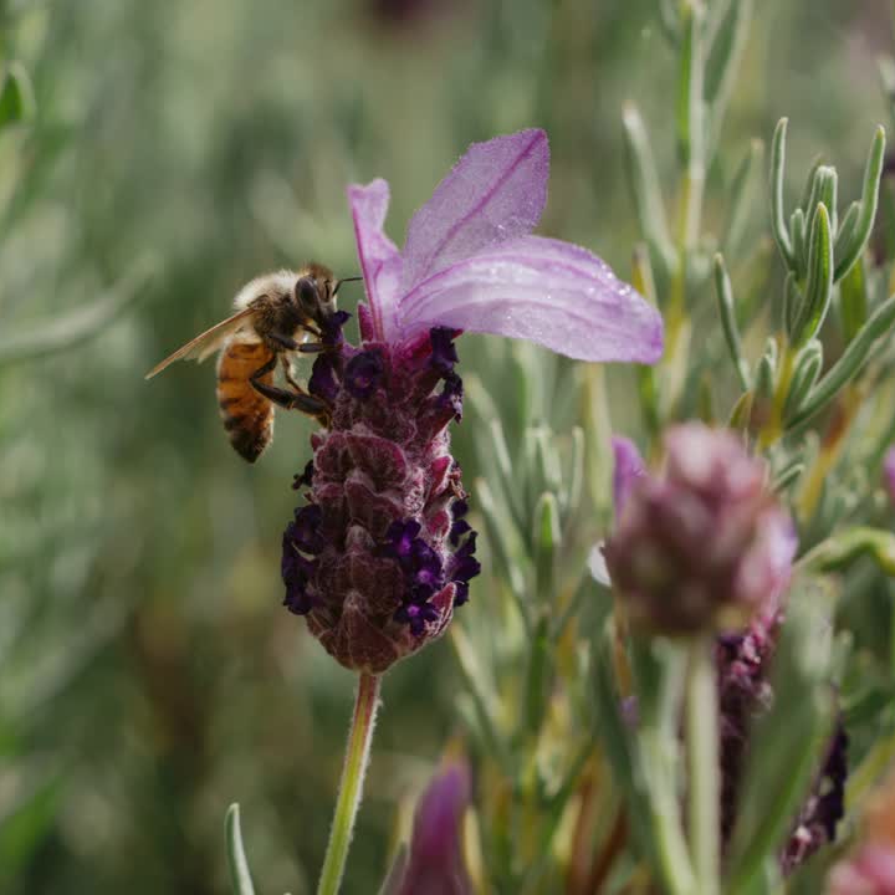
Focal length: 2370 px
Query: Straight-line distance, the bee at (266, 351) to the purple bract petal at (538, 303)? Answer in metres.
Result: About 0.047 metres.
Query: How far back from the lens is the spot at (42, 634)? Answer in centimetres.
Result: About 26.2 centimetres.
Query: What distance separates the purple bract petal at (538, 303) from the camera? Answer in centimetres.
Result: About 14.3 centimetres.
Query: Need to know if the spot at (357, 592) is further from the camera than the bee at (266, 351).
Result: Nope.
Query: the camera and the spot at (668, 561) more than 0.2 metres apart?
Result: Nope.
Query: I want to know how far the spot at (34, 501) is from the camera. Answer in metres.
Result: About 0.269 metres.
